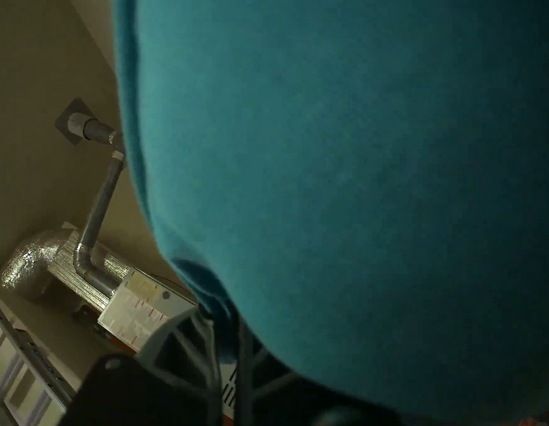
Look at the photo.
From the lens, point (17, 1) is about 1.31 m away.
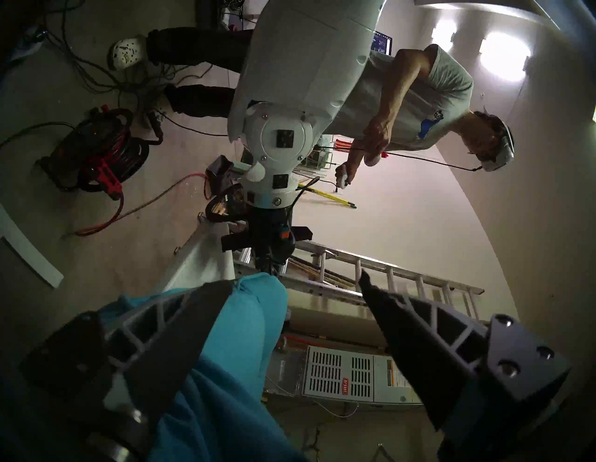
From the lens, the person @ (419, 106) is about 0.90 m away.
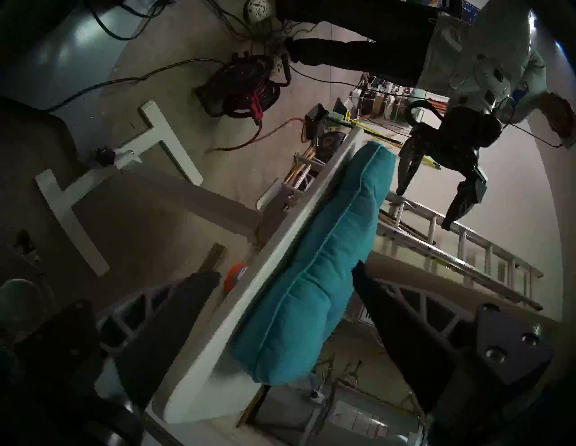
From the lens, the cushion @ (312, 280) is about 0.28 m away.
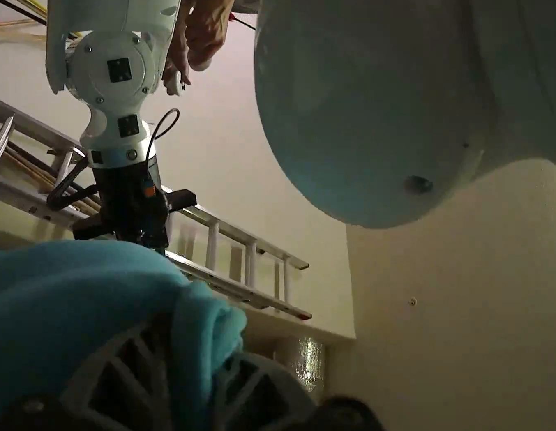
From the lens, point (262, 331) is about 2.68 m away.
